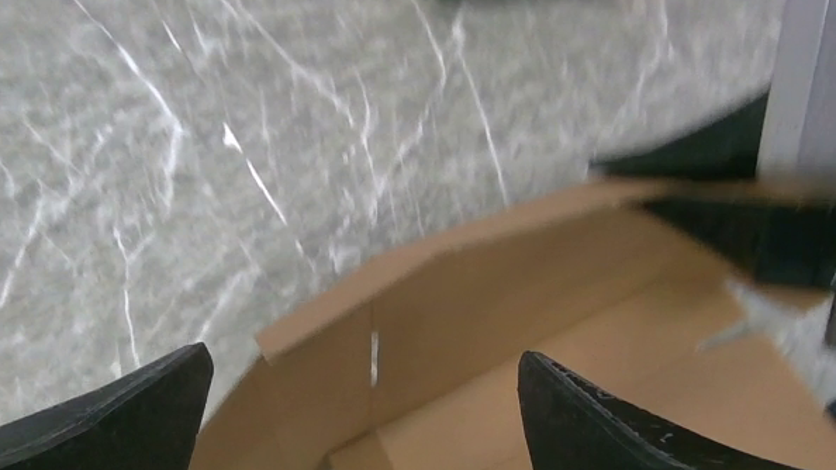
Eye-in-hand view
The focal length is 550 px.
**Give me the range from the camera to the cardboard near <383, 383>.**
307 mm.

